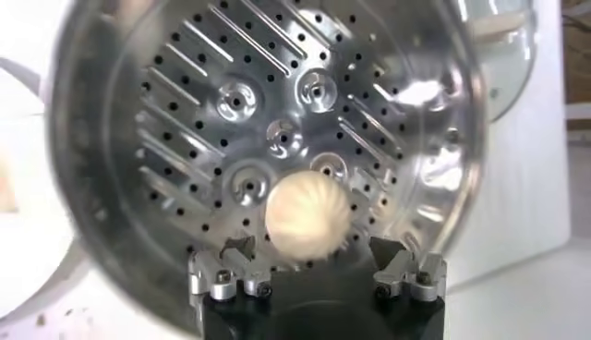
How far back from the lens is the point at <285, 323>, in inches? The point at <285, 323> sits about 4.9 in away.
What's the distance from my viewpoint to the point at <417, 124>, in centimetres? That's 29.8 cm.
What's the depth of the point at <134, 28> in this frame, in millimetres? About 219 mm from the camera.
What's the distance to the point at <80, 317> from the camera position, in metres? I'd estimate 0.379 m.
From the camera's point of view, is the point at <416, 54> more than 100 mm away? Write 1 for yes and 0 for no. 1
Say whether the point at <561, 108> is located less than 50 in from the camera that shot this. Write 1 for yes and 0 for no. 1
